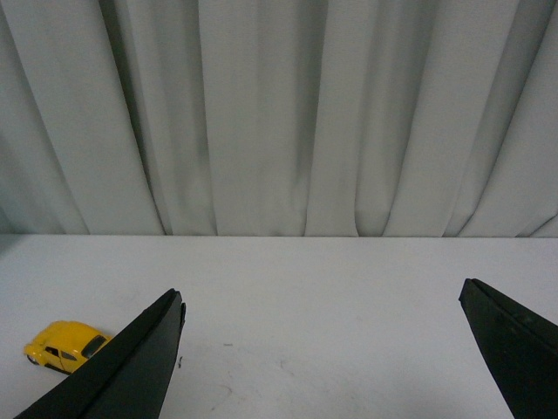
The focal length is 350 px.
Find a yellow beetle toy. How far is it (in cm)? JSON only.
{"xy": [63, 345], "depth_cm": 35.6}
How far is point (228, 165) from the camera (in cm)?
50.2
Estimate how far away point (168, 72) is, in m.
0.438
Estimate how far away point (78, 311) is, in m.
0.458
